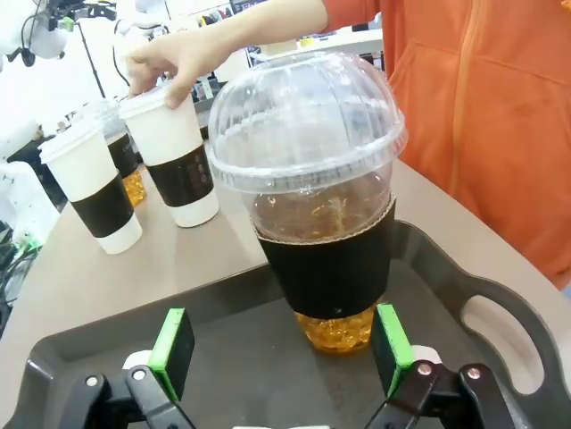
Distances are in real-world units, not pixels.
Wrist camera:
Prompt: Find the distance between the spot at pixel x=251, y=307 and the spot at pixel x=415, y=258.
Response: 14 cm

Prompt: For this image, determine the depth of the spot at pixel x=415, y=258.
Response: 25 cm

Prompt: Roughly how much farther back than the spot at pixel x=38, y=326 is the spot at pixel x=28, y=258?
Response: 41 cm

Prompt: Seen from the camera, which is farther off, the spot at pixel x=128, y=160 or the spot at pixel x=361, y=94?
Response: the spot at pixel x=128, y=160

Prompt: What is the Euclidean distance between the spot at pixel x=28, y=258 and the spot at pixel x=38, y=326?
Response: 60 cm

